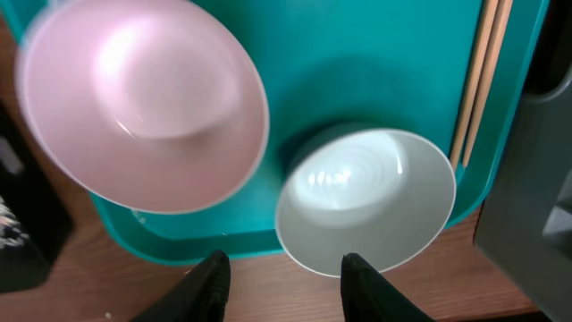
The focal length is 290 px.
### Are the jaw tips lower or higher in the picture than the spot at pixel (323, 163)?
Lower

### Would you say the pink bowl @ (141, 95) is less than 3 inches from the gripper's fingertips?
No

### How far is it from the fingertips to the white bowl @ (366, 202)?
Around 16.3 centimeters

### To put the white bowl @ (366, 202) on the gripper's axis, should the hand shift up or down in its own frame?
Down

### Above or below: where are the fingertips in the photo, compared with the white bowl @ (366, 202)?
Below

